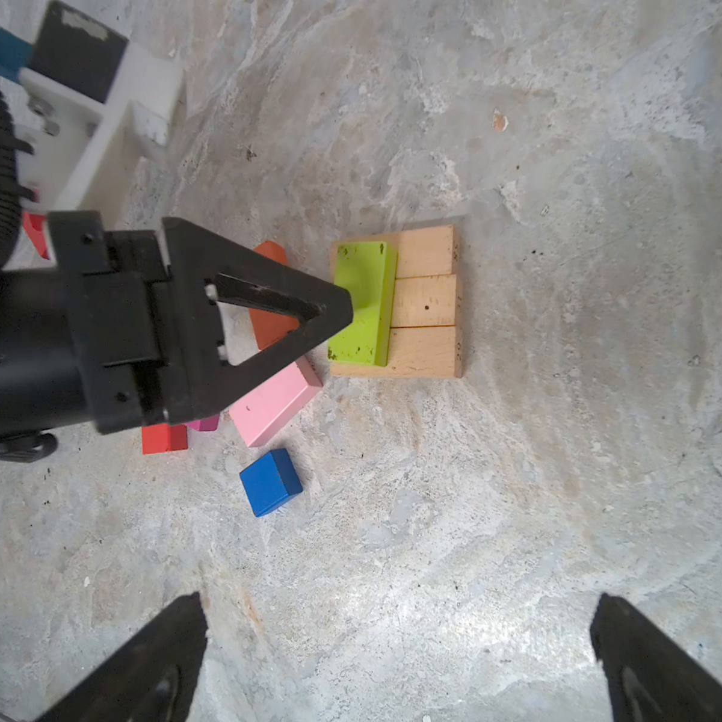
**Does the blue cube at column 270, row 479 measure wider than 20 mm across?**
Yes

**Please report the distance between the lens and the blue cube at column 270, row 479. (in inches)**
10 in

